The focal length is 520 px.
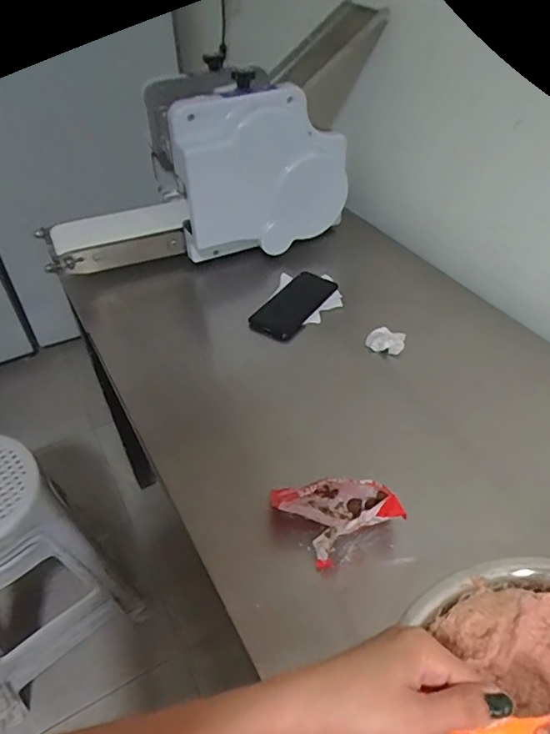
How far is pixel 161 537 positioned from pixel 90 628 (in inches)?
13.90

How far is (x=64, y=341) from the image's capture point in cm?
187.0

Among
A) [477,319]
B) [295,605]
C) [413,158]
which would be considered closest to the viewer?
[295,605]

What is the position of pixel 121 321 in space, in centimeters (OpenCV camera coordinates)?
(-29.7, -8.8, 99.5)

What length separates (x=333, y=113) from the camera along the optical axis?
3.130 feet

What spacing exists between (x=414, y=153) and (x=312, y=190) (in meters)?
0.222

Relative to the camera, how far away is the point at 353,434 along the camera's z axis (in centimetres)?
70.7

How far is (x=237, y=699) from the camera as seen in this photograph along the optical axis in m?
0.291

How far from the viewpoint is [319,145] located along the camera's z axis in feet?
2.877

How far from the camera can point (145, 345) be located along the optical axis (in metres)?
1.046

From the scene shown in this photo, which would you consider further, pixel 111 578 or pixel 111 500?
pixel 111 500

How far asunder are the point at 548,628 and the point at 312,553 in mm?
233

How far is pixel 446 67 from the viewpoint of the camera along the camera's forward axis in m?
0.885

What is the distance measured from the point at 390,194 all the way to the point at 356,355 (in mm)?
407

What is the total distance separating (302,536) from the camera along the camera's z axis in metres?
0.575

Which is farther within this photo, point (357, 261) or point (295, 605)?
point (357, 261)

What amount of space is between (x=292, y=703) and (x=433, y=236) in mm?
909

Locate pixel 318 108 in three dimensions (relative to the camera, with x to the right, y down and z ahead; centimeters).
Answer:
(7.9, -46.6, 92.8)

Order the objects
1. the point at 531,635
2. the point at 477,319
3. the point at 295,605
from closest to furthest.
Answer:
the point at 531,635 → the point at 295,605 → the point at 477,319

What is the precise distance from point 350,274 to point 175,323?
360 millimetres

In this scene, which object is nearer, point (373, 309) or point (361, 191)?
point (373, 309)

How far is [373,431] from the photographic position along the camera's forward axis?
2.336 feet

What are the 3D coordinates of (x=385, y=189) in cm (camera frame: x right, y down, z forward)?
(21.5, -34.5, 100.3)
